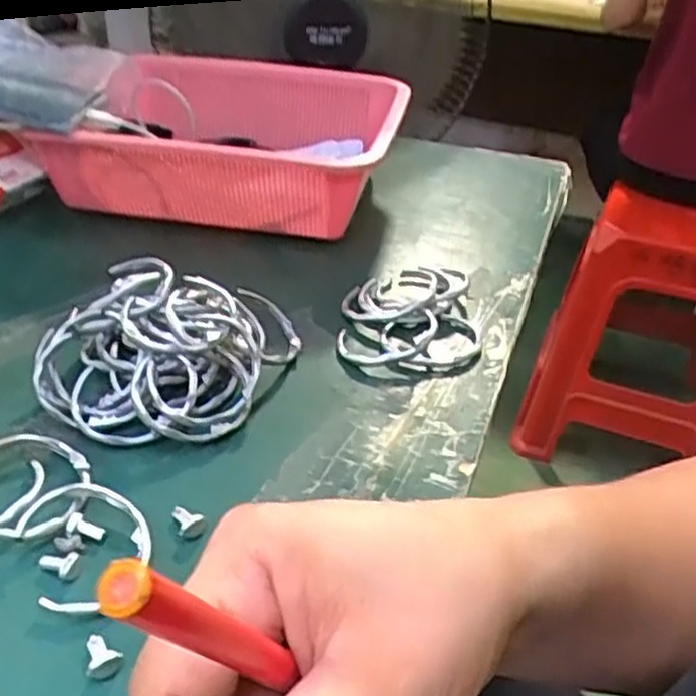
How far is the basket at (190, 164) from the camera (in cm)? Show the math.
Edges: (19, 133), (371, 174)
True size ~ 31.1 cm
Apparent size = sqrt((371 - 19)**2 + (174 - 133)**2) = 354 px
Focal length ~ 740 px
Distance = focal length * true size / apparent size = 740 * 31.1 / 354 = 65.0 cm
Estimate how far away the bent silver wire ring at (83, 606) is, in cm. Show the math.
Edges: (14, 529), (149, 529)
True size ~ 6.2 cm
Apparent size = 149 - 14 = 135 px
Distance = focal length * true size / apparent size = 740 * 6.2 / 135 = 34.0 cm
